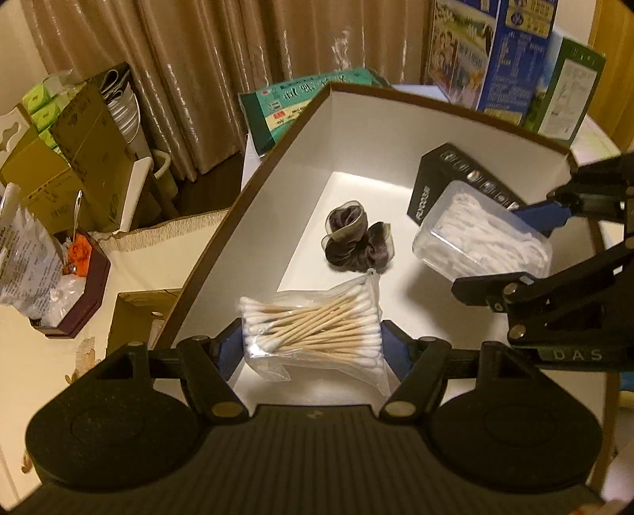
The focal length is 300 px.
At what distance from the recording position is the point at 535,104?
30.9 centimetres

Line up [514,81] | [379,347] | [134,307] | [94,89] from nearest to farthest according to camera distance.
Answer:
1. [379,347]
2. [514,81]
3. [134,307]
4. [94,89]

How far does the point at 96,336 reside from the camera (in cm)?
53.0

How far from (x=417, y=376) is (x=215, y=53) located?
134.7 cm

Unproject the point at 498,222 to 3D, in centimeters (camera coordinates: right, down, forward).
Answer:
(11.1, -1.8, 15.2)

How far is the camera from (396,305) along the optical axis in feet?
0.796

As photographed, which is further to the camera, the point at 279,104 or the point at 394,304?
the point at 279,104

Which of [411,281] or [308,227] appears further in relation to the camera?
[308,227]

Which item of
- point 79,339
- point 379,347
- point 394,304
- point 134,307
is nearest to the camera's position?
point 379,347

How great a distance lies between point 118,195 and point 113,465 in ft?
3.302

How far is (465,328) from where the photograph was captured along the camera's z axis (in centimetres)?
22.3

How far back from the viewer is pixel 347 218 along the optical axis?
240 millimetres

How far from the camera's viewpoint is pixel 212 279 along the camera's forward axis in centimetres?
15.4

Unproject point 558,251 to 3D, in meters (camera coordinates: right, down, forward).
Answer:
(0.214, -0.001, 0.190)

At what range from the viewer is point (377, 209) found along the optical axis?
0.299m

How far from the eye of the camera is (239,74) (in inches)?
43.01

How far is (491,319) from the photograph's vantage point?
0.220 metres

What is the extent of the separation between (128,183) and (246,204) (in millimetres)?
986

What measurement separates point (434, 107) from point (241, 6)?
108.9 centimetres

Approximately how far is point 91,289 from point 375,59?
1364 mm

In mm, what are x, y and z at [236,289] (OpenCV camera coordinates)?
(-49, 24, 182)

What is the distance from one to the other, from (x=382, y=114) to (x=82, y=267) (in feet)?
2.406

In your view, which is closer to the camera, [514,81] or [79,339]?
[514,81]
